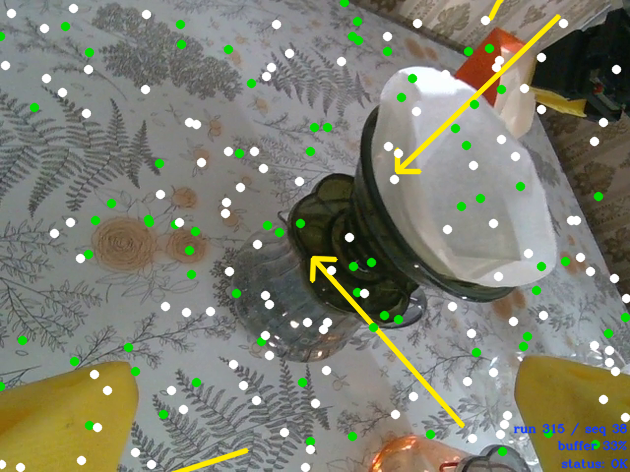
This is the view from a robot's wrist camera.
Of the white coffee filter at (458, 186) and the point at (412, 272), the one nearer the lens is the point at (412, 272).
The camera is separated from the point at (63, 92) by 277 millimeters.
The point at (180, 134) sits 315 millimeters from the camera.
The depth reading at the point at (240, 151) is 341 millimeters.
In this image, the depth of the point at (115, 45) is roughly 316 millimeters.
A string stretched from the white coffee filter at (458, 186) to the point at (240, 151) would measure 202 millimeters.
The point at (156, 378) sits 238 millimeters from the camera.
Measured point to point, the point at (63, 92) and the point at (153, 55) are 88 millimeters apart.
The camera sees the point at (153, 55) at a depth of 332 millimeters.
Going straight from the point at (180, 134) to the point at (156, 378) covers 189 millimeters.
